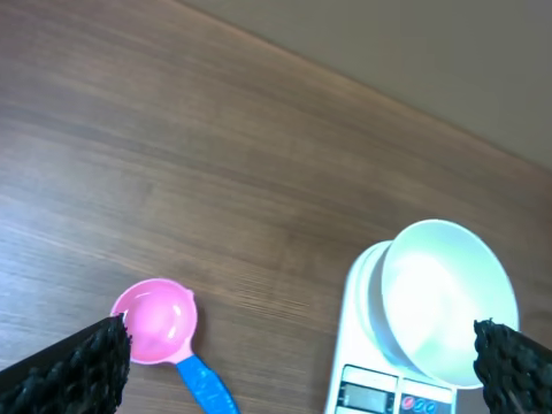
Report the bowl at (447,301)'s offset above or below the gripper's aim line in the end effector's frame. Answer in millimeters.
down by 220
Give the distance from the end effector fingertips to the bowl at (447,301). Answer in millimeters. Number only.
388
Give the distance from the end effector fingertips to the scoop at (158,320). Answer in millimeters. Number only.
311
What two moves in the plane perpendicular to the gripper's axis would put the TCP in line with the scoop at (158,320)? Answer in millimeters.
left by 147 and down by 183
